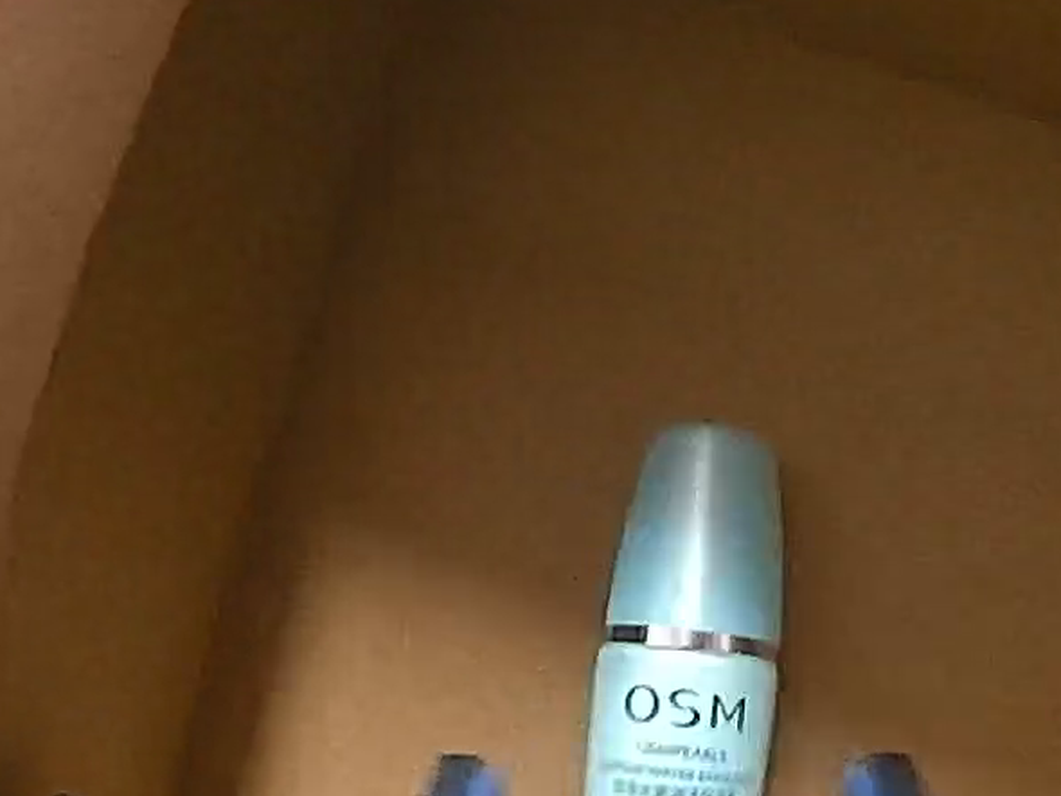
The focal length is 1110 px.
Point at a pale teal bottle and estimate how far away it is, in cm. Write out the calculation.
Pixel: (684, 748)
Endpoints: (587, 726), (771, 745)
Span in pixels = sqrt((771 - 587)^2 + (745 - 726)^2) = 185 px
True span: about 2.6 cm
Depth = focal length * true span / span in pixels = 1110 * 2.6 / 185 = 15.6 cm
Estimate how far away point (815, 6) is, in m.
0.163
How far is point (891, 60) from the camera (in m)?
0.169
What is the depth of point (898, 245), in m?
0.170
